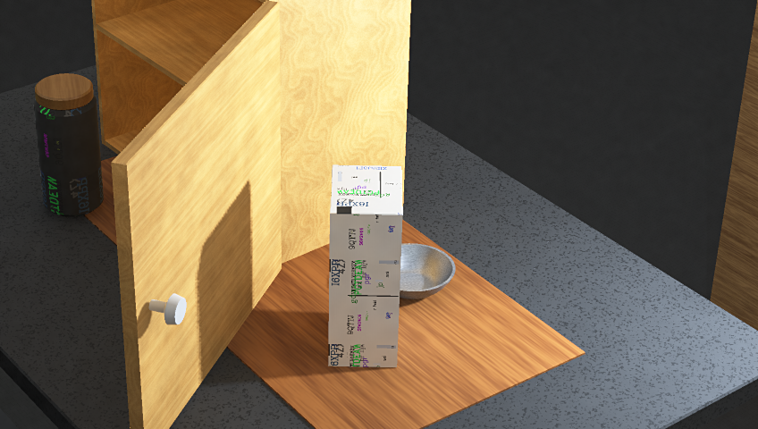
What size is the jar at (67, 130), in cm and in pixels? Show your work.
True size ≈ 16.0 cm
Edges: (62, 73), (75, 216)
Size in pixels = √((75 - 62)² + (216 - 73)²) = 144 px
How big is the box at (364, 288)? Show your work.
True size ≈ 19.9 cm
Edges: (363, 366), (366, 165)
Size in pixels = √((366 - 363)² + (366 - 165)²) = 201 px
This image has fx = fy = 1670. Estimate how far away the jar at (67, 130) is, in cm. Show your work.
Distance = focal length · true size / size in pixels = 1670 · 16.0 / 144 = 185.6 cm
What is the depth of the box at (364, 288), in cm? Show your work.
Distance = focal length · true size / size in pixels = 1670 · 19.9 / 201 = 165.3 cm
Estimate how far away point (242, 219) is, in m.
1.646
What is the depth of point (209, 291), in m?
1.595
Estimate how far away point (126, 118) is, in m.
2.020
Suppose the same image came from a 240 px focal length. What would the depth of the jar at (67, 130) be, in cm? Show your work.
Distance = focal length · true size / size in pixels = 240 · 16.0 / 144 = 26.7 cm
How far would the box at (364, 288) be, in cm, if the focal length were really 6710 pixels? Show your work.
Distance = focal length · true size / size in pixels = 6710 · 19.9 / 201 = 664.3 cm
